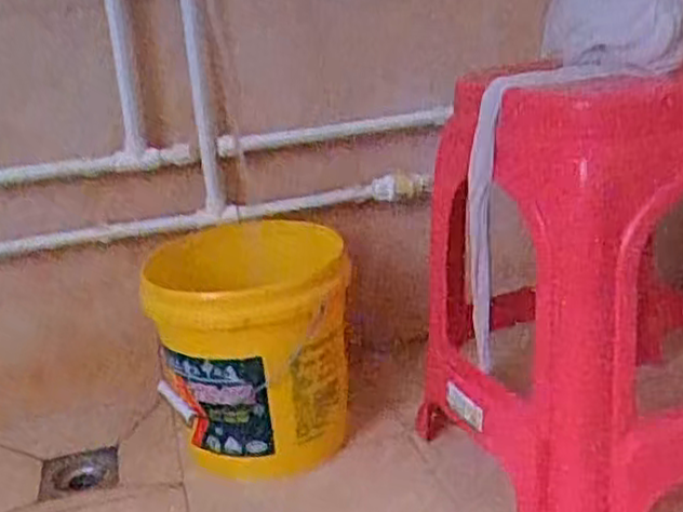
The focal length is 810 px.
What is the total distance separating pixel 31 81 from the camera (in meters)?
1.073

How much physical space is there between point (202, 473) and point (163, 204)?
0.401 m

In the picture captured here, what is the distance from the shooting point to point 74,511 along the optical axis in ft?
3.386

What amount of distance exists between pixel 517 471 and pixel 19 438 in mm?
762

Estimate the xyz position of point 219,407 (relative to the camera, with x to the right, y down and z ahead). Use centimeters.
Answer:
(-15.3, 19.1, 101.5)

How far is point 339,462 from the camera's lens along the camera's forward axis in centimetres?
107.1

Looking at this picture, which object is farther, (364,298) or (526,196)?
(364,298)

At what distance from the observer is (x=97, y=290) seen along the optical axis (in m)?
1.193

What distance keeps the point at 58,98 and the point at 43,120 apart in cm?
4.6

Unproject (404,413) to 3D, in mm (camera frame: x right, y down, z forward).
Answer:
(92, 228, 1184)

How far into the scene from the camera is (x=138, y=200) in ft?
3.967

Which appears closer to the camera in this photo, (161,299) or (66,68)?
(161,299)

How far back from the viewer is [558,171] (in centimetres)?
88.9

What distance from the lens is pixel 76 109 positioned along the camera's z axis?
3.571ft

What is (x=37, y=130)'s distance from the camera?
1.113 meters

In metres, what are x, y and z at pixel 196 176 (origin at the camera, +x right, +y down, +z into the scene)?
(-0.210, -0.115, 1.163)

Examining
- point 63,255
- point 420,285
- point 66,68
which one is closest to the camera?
point 66,68

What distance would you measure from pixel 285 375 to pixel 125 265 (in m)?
0.344

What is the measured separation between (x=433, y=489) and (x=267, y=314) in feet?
0.999

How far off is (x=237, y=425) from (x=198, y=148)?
0.413 metres

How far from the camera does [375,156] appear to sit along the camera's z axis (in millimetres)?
1289

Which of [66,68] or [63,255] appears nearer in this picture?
[66,68]

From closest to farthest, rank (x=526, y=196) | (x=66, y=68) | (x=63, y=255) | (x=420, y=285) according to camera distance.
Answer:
(x=526, y=196) → (x=66, y=68) → (x=63, y=255) → (x=420, y=285)
